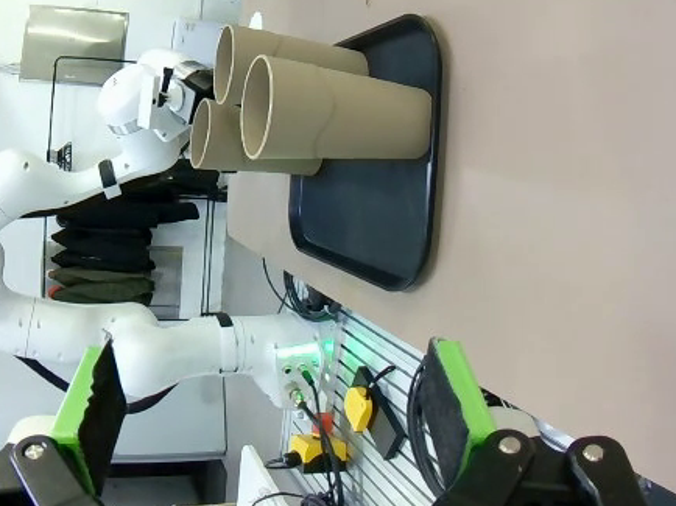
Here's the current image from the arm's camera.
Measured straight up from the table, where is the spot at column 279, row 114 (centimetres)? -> 15.3 cm
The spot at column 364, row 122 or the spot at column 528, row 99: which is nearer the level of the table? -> The spot at column 528, row 99
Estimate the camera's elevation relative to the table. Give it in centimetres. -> 28.9 cm
